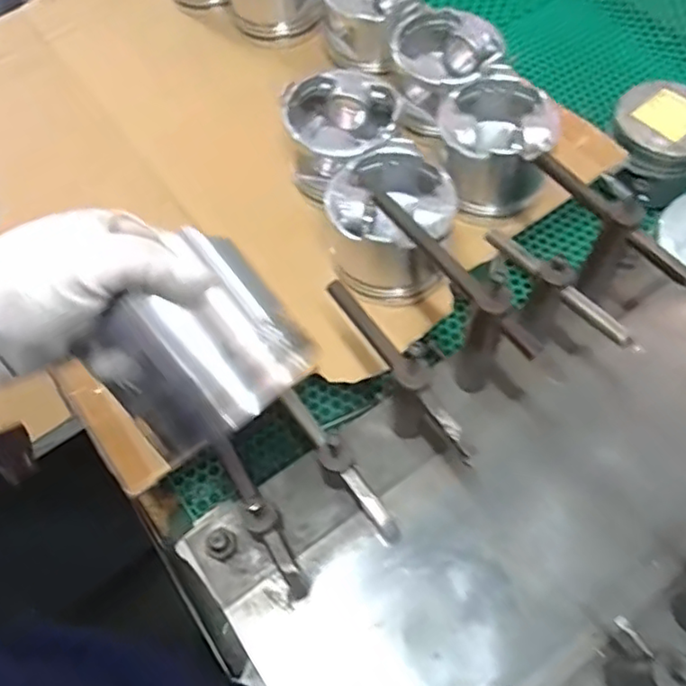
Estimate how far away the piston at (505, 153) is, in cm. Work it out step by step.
Opposite edges: (498, 73), (498, 217)
Actual size ≈ 12.9 cm
Apparent size = 217 − 73 = 144 px
Focal length ≈ 610 px
Distance = focal length × actual size / apparent size = 610 × 12.9 / 144 = 54.6 cm
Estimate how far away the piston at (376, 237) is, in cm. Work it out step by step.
Opposite edges: (397, 138), (397, 304)
Actual size ≈ 13.9 cm
Apparent size = 304 − 138 = 166 px
Distance = focal length × actual size / apparent size = 610 × 13.9 / 166 = 51.1 cm
